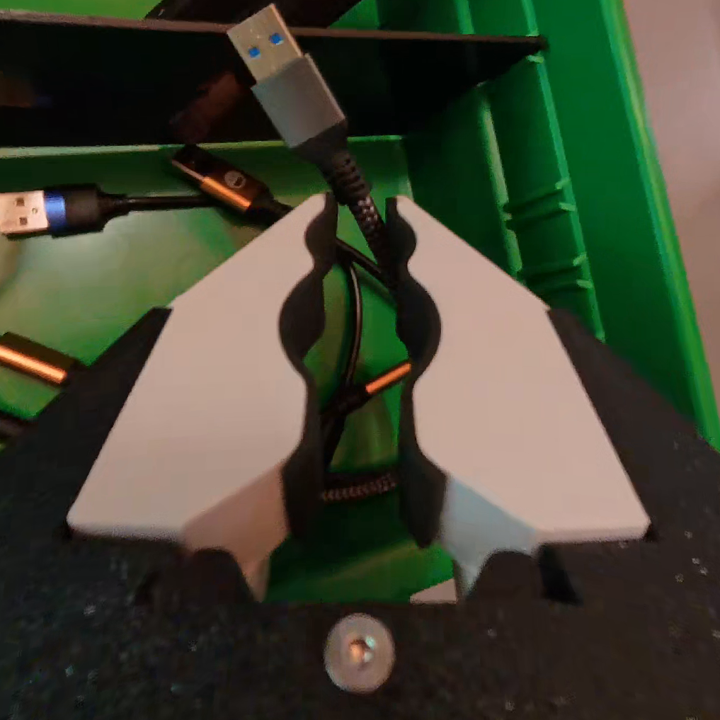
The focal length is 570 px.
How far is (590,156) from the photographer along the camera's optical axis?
0.499ft

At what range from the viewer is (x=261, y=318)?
95mm

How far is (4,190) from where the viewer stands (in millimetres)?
172

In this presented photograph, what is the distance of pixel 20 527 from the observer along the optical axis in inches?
2.69

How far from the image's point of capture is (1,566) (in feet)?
0.214

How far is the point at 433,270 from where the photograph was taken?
0.106 m

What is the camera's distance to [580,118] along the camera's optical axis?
0.151m

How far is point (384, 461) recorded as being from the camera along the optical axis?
223 millimetres

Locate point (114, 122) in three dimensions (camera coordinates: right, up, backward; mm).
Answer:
(-73, 72, -160)

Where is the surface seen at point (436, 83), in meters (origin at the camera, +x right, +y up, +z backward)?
(0.025, 0.090, -0.170)

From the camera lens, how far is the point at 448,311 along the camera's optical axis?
9.7 centimetres

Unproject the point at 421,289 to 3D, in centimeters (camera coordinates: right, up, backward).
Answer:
(1.1, 1.4, -10.3)
